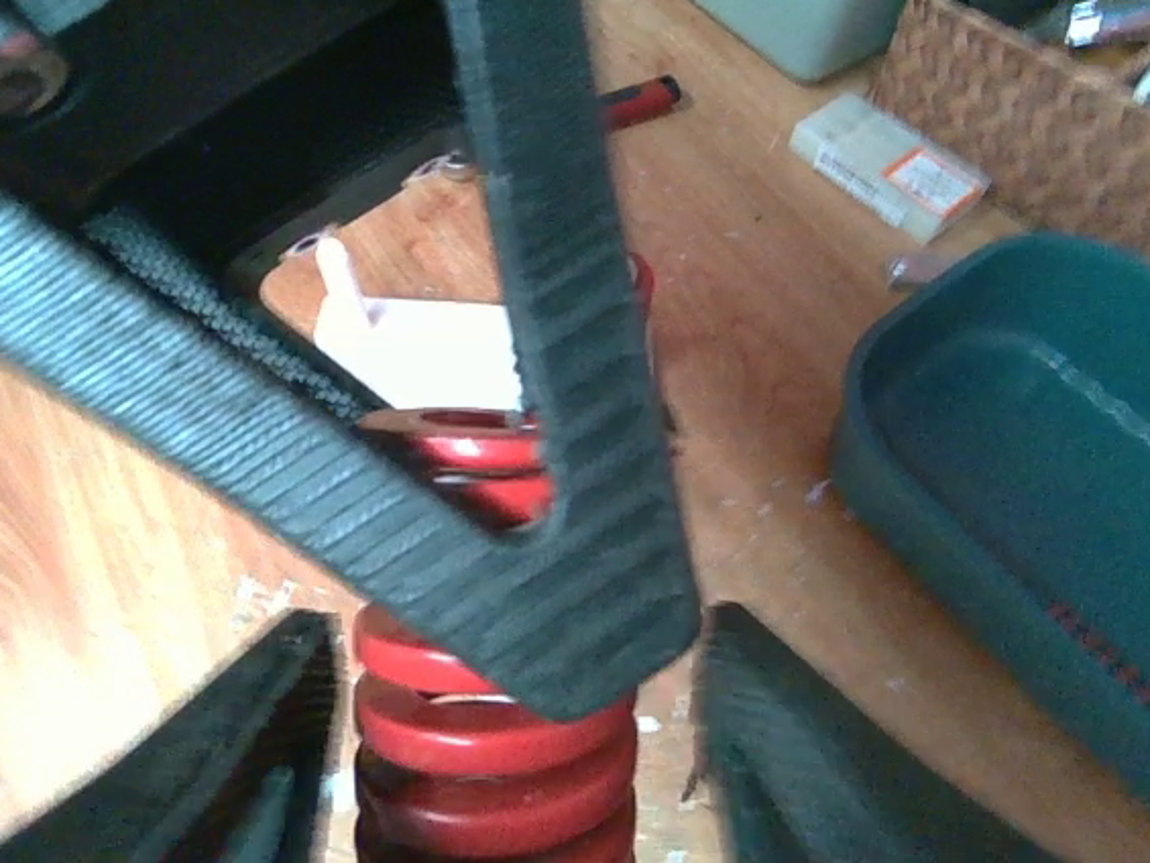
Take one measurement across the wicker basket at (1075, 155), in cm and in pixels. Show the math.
Physical span: about 7.7 cm
Opposite edges: (1004, 203), (1075, 61)
Apparent span = sqrt((1075 - 1004)^2 + (203 - 61)^2) = 159 px
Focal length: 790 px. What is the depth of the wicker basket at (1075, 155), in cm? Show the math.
Distance = focal length * physical span / apparent span = 790 * 7.7 / 159 = 38.3 cm
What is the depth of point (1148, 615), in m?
0.32
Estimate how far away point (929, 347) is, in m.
0.37
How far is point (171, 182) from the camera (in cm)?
9.6
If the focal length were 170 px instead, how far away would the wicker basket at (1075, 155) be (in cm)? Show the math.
Distance = focal length * physical span / apparent span = 170 * 7.7 / 159 = 8.2 cm
